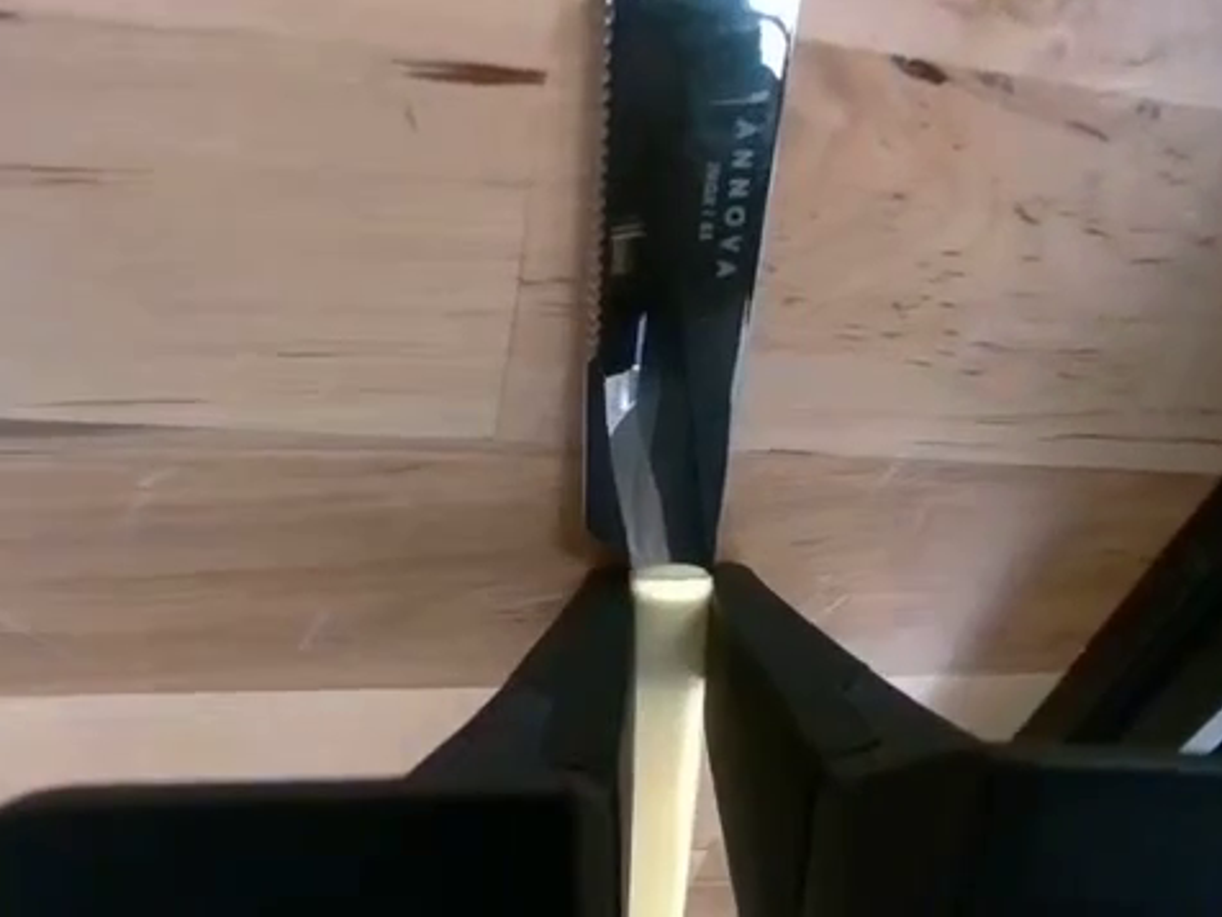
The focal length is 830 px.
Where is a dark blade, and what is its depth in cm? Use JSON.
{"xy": [699, 44], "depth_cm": 6.7}
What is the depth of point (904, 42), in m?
0.071
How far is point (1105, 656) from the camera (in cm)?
13.0
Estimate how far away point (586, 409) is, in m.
0.089
